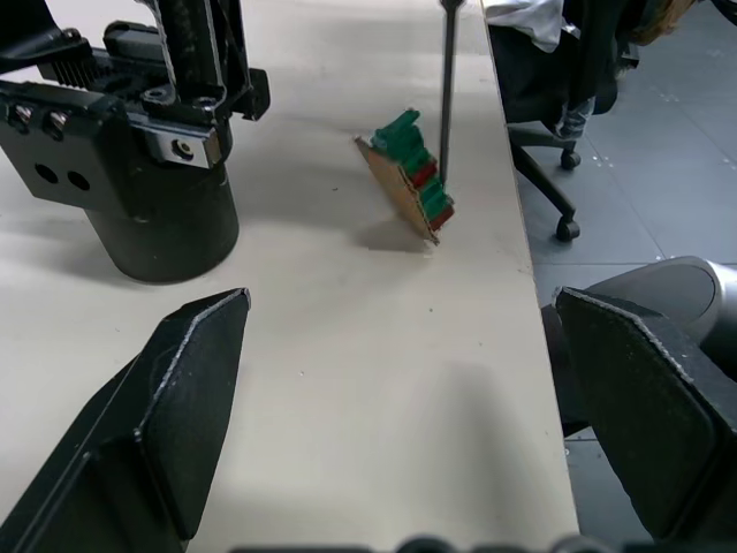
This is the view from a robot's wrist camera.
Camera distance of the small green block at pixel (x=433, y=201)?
16.2 cm
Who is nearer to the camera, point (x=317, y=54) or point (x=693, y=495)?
point (x=693, y=495)
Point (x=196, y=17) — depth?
10.1 cm
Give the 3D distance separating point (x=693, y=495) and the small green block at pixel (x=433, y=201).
11.6 cm
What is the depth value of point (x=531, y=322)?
15.1 cm
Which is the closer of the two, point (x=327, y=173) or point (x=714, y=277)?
point (x=327, y=173)
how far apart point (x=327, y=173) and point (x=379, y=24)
17.7 cm
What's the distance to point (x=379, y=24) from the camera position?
32.0 cm
